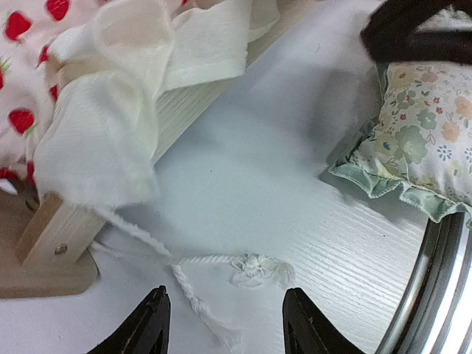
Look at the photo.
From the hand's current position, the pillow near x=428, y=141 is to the right.
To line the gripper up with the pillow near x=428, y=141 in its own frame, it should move 13 cm right and 5 cm up.
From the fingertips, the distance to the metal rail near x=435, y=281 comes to 16 cm.
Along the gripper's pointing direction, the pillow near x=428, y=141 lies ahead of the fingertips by 6 cm.
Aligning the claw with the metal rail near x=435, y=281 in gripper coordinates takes 15 cm right and 4 cm down.
